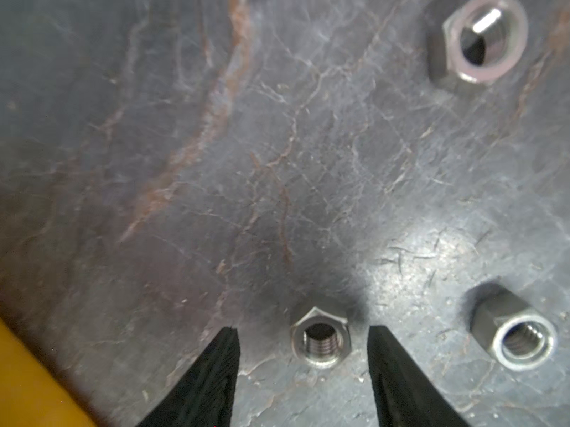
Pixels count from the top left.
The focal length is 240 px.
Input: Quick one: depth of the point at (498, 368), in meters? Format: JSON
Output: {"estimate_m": 0.102}
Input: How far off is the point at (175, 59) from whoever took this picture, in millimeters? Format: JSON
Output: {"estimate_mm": 90}
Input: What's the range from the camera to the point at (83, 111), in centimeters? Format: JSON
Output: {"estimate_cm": 9.7}
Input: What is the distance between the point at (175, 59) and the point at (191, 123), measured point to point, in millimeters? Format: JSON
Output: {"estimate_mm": 22}
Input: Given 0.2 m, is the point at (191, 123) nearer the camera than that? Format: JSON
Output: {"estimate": true}
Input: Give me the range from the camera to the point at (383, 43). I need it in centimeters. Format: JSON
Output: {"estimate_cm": 8.1}
